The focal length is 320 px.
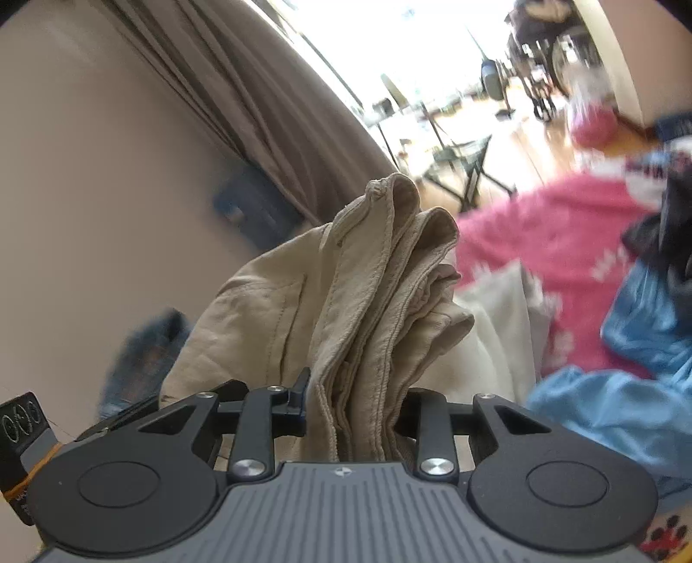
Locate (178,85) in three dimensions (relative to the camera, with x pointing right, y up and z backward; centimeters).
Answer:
(-76.7, 97.8, -111.1)

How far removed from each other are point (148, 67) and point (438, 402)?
178.7 centimetres

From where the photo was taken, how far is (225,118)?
122.9cm

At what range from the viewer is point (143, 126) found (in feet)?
3.674

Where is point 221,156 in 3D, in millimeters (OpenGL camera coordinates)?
(-607, 694, -1405)

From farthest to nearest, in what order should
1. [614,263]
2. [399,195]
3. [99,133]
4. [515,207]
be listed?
[99,133], [515,207], [614,263], [399,195]

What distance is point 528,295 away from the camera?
27.4cm

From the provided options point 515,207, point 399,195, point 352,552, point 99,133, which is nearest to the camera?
point 352,552

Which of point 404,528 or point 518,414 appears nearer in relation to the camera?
point 404,528

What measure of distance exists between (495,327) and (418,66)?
2468 mm

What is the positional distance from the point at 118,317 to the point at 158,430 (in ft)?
3.850

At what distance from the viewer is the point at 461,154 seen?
4.034 feet

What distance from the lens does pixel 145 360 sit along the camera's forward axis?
0.917ft

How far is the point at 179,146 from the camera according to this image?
50.28 inches

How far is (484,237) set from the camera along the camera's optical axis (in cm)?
41.1

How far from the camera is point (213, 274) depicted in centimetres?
132.8

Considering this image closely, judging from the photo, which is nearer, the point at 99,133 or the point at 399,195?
the point at 399,195

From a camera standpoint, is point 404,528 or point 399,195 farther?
point 399,195

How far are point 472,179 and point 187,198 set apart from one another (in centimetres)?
120.8

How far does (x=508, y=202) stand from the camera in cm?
43.1

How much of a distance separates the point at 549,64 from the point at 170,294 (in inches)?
80.83

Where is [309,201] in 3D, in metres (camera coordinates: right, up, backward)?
(-0.164, 0.440, -1.443)

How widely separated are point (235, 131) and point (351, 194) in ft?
1.938
